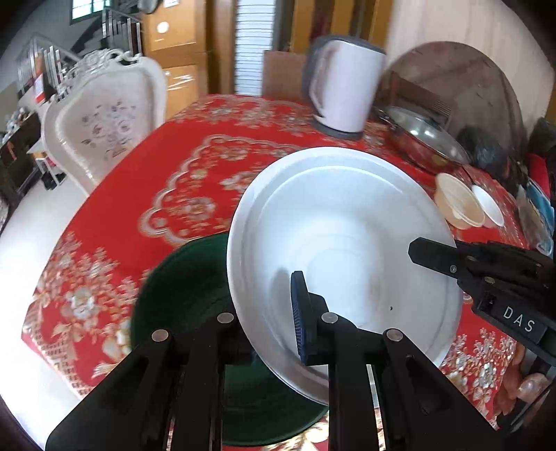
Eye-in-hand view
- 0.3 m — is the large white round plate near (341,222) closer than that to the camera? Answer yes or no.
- yes
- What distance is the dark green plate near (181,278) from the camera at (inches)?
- 6.8 in
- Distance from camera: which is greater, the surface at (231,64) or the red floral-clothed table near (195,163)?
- the surface at (231,64)
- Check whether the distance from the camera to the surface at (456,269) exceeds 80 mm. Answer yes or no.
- yes
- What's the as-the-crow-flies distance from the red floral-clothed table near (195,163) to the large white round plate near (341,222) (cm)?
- 30.6 cm
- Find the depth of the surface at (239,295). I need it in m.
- 0.084 m
